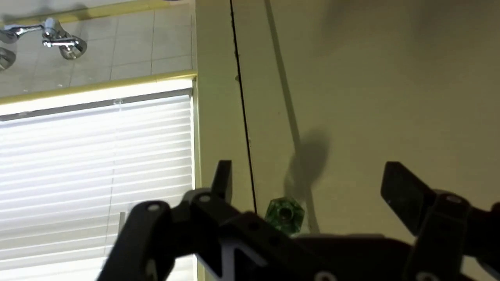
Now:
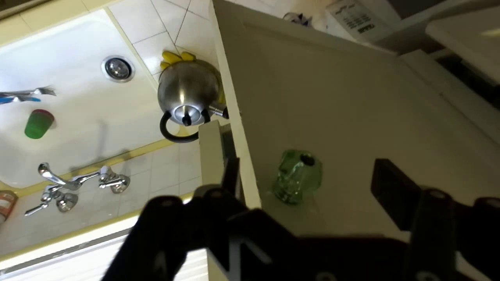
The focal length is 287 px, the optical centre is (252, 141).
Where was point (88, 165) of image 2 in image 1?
[29, 16]
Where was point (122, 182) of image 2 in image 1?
[74, 45]
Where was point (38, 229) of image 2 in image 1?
out of view
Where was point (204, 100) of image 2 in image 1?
out of view
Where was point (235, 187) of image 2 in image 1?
on the gripper
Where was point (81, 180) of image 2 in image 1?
[17, 31]
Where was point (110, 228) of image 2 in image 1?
[59, 101]
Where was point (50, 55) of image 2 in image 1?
out of view
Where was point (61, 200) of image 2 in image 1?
out of view
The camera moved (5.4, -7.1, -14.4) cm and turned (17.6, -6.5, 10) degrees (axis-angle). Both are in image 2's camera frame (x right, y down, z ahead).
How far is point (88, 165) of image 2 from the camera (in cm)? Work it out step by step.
Match in image 1: (29, 16)
Lens distortion: small
With the camera's turn undone = (29, 16) rotated by (-17.6, 6.5, -10) degrees = (79, 148)
Shift in y = 148 - 165 = -17 px
Pixels from centre = 148 - 141 = 7 px
Depth = (focal length · move down - pixels from centre · move ahead) / shift = (287 · (-7.1) - 7 · (-14.4)) / (-17) = (-2037.7 - (-100.8)) / (-17) = -1936.9 / (-17) = 113.9 cm
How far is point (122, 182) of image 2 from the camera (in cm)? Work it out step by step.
Match in image 1: (74, 45)
Lens distortion: small
With the camera's turn undone = (74, 45) rotated by (-17.6, 6.5, -10) degrees = (116, 165)
Shift in y = 165 - 182 = -17 px
Pixels from centre = 165 - 141 = 24 px
Depth = (focal length · move down - pixels from centre · move ahead) / shift = (287 · (-7.1) - 24 · (-14.4)) / (-17) = (-2037.7 - (-345.6)) / (-17) = -1692.1 / (-17) = 99.5 cm
